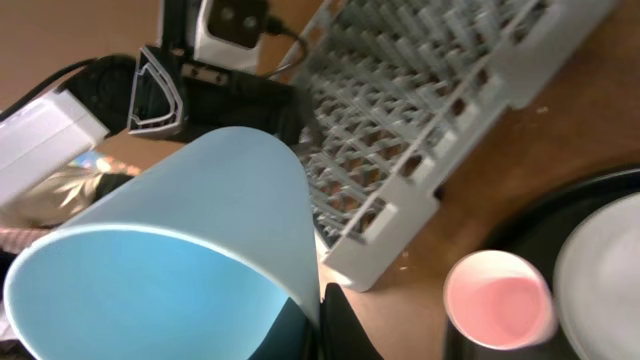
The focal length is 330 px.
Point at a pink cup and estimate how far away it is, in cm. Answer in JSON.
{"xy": [498, 305], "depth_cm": 31.6}
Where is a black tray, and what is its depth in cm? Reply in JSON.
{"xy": [532, 234], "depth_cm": 33.7}
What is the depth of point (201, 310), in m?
0.118
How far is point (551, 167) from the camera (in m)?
0.353
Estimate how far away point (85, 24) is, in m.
0.671
